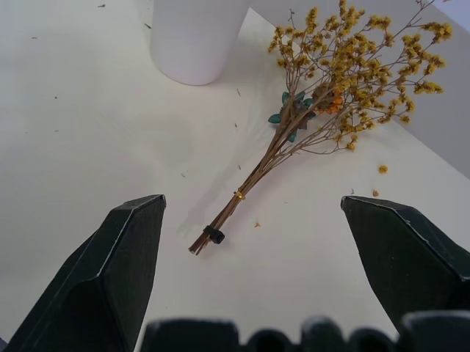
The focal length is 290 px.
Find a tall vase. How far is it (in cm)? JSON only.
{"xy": [180, 25], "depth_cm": 23.7}
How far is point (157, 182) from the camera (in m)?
0.242
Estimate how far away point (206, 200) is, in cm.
25.1
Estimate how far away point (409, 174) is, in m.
0.378
